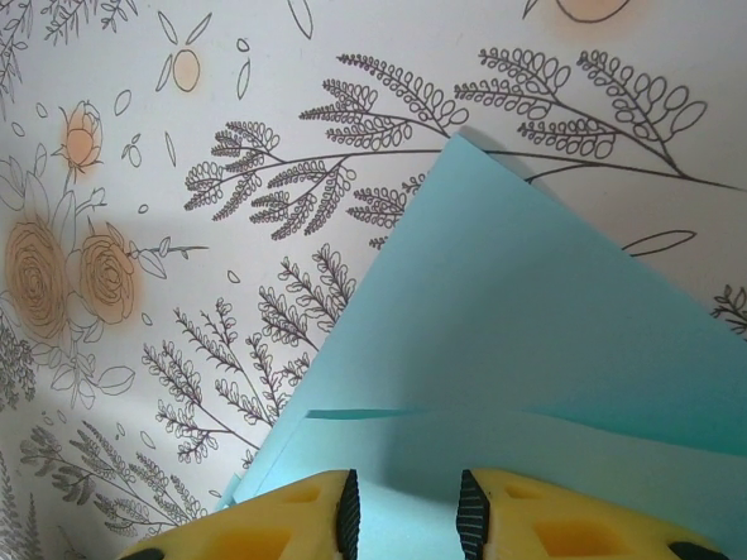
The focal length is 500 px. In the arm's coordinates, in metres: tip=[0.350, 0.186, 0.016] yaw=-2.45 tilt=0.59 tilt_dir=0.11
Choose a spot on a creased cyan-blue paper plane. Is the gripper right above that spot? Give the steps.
Creased cyan-blue paper plane: pixel (498, 316)
Going straight down, the gripper lands at: (426, 479)
Error right in the picture ~ 0.015 m
Error up in the picture ~ 0.033 m
Picture right, in the arm's axes = (cos(yaw), sin(yaw)) = (cos(-2.45), sin(-2.45)) = (-0.770, -0.638)
Picture up, in the arm's axes = (-sin(yaw), cos(yaw)) = (0.638, -0.770)
Move = error right * picture right + error up * picture up = 0.015 * (-0.770, -0.638) + 0.033 * (0.638, -0.770) = (0.010, -0.035) m
Goal = tip + move = (0.350, 0.186) + (0.010, -0.035) = (0.360, 0.151) m
Length of the move = sqrt(0.010**2 + (-0.035)**2) = 0.036 m
Lined up (within 0.02 m)? 0.036 >= 0.02, so no
